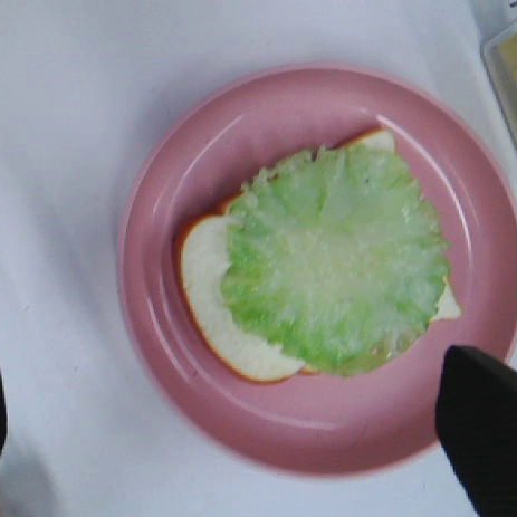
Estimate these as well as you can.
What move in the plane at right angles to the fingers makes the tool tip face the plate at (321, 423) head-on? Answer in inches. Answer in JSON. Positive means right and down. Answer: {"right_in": 2.2, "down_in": 4.8}
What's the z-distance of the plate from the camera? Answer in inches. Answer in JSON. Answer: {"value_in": 11.5}
